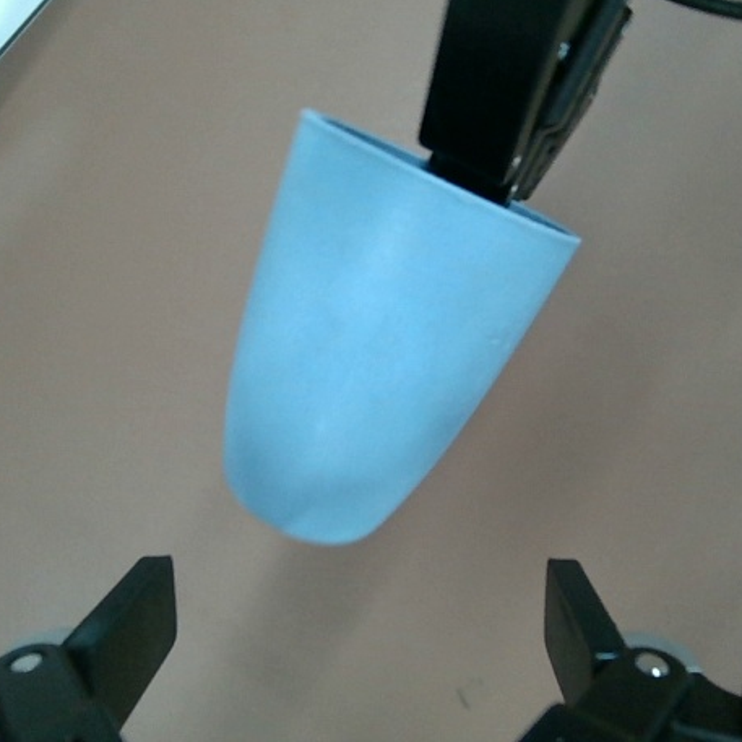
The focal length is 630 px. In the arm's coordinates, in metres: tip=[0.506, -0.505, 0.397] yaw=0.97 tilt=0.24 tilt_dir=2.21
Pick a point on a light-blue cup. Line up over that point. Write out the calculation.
Light-blue cup: at (400, 286)
Where the gripper would land: (354, 492)
Error right in the image ≈ 0.014 m
Error up in the image ≈ 0.091 m
Image right, in the arm's axes = (cos(yaw), sin(yaw)) = (cos(0.97), sin(0.97)) = (0.565, 0.825)
Image up, in the arm's axes = (-sin(yaw), cos(yaw)) = (-0.825, 0.565)
Move = error right × image right + error up × image up = 0.014 × (0.565, 0.825) + 0.091 × (-0.825, 0.565) = (-0.067, 0.063) m
New position = tip + move = (0.506, -0.505) + (-0.067, 0.063) = (0.439, -0.442) m
Length of the move = √((-0.067)² + 0.063²) = 0.092 m
Lined up to begin with (within 0.02 m)? 0.092 ≥ 0.02, so no
